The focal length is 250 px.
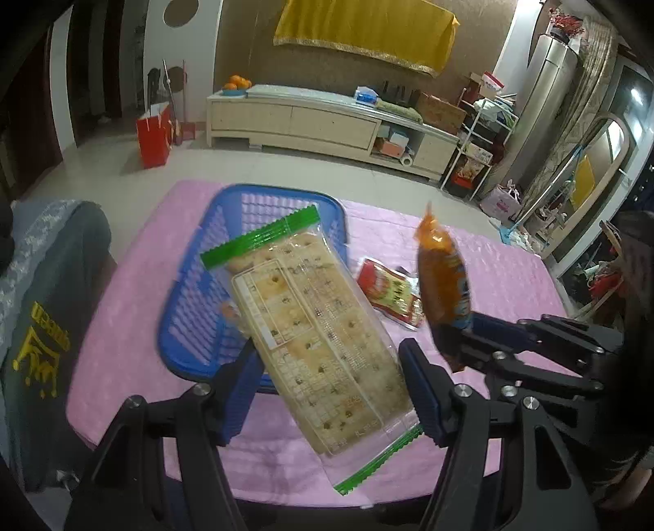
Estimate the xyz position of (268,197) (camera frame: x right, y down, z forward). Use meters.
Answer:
(-0.086, -0.106, 0.328)

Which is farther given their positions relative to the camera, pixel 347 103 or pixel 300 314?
pixel 347 103

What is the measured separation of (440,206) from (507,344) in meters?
1.59

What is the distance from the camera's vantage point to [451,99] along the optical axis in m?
1.39

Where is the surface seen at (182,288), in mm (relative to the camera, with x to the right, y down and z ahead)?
(-141, 14, 210)

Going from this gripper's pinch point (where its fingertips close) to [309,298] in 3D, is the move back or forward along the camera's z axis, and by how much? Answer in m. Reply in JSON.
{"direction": "back", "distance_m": 0.025}

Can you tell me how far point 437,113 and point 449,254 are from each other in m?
1.72

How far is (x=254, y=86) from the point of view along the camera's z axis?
1.26m

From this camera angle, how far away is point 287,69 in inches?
50.94

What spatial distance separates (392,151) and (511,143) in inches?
36.91

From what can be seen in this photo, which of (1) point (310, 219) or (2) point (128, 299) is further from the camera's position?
(2) point (128, 299)

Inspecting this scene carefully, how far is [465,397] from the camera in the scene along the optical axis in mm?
65

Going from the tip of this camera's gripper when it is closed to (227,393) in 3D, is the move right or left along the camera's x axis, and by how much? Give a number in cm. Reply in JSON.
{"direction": "left", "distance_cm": 3.4}

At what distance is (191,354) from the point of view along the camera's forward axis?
0.23 metres

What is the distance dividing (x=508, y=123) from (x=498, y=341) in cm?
184.8

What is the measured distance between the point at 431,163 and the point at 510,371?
1.79m

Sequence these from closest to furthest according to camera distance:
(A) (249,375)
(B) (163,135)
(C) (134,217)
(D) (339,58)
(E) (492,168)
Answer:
(A) (249,375)
(C) (134,217)
(B) (163,135)
(D) (339,58)
(E) (492,168)

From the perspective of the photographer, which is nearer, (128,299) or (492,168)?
(128,299)

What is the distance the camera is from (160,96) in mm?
1158

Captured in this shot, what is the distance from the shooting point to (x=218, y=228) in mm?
302

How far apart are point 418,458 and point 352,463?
10.40 inches

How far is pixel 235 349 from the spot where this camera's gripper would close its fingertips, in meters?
0.22

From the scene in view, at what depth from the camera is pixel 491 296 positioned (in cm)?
46.9

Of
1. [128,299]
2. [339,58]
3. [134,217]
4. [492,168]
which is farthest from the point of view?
[492,168]

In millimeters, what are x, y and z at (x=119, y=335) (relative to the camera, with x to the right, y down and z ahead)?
(-305, 89, 258)

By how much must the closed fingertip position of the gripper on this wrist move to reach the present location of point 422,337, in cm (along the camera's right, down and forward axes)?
(14.7, 6.7, 24.2)

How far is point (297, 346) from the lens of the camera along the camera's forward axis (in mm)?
96
